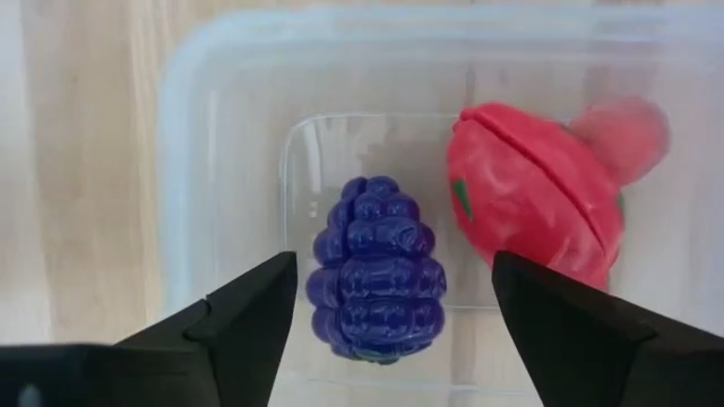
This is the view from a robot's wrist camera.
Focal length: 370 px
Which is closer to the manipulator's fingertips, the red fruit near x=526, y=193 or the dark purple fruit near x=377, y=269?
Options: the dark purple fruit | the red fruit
the dark purple fruit
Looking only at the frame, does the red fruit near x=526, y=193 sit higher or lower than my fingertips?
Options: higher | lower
higher
